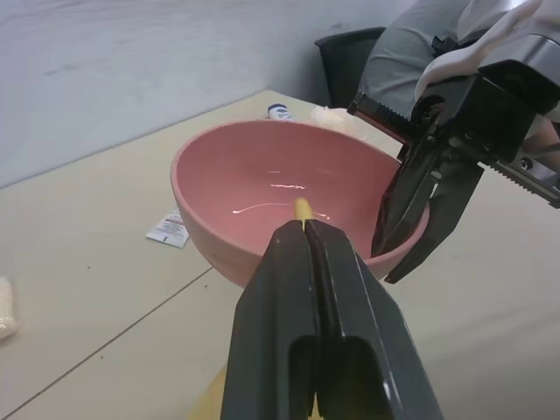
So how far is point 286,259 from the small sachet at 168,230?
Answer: 377 mm
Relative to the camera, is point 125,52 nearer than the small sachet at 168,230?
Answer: no
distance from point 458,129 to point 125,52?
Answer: 624 mm
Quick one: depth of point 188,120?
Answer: 714 mm
